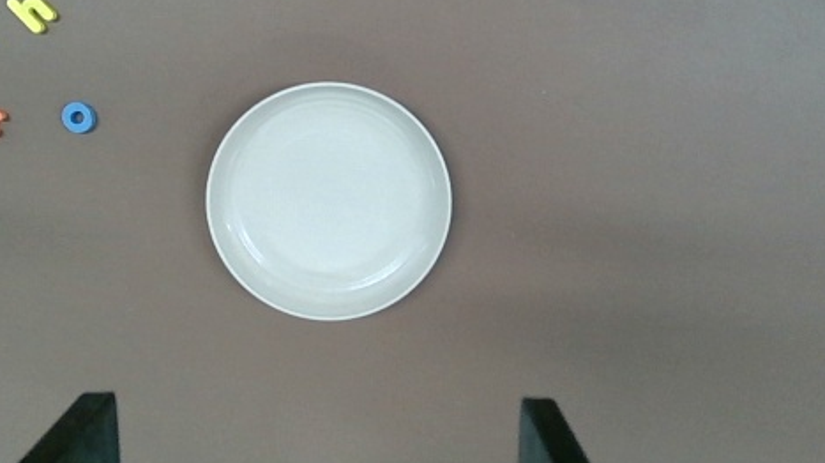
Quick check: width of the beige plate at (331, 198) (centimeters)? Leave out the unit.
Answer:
20.1
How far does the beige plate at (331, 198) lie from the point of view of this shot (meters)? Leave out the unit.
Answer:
0.571
